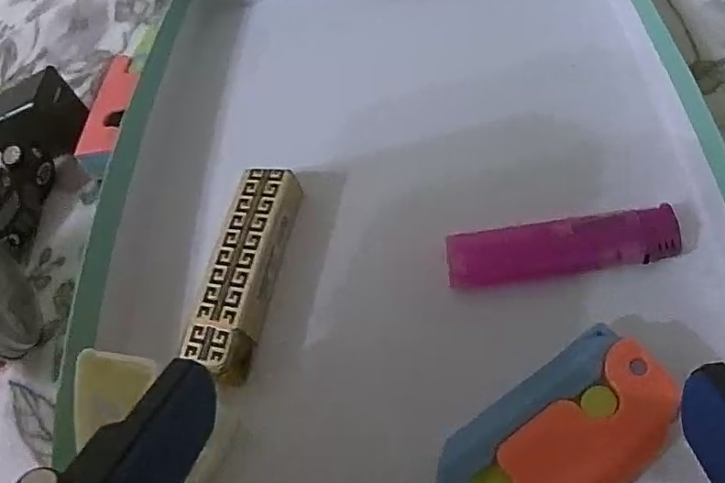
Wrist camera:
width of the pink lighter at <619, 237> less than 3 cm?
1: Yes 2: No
1: Yes
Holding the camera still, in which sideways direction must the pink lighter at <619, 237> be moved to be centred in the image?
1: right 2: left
2: left
